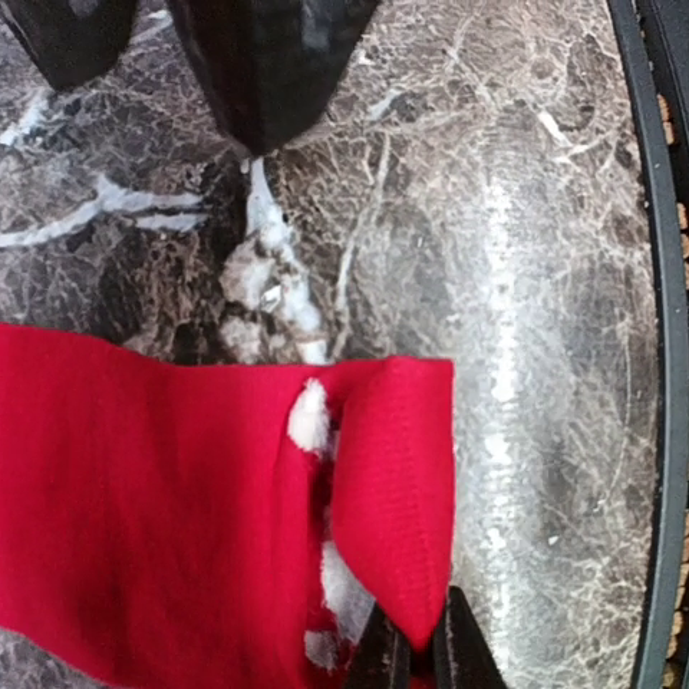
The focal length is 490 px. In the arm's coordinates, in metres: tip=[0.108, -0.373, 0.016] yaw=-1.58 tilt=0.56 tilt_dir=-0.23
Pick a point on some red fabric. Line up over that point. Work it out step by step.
Red fabric: at (142, 527)
Where the gripper would land: (415, 590)
Offset right in the image ≈ -0.058 m
Offset up in the image ≈ 0.015 m
Image right, in the arm's axes = (cos(yaw), sin(yaw)) = (cos(-1.58), sin(-1.58)) = (-0.009, -1.000)
Image up, in the arm's axes = (-sin(yaw), cos(yaw)) = (1.000, -0.009)
Move = offset right × image right + offset up × image up = -0.058 × (-0.009, -1.000) + 0.015 × (1.000, -0.009) = (0.016, 0.058) m
Goal = tip + move = (0.108, -0.373) + (0.016, 0.058) = (0.124, -0.315) m
Distance to move = √(0.016² + 0.058²) = 0.060 m
Lined up already (within 0.02 m)? 0.060 ≥ 0.02, so no
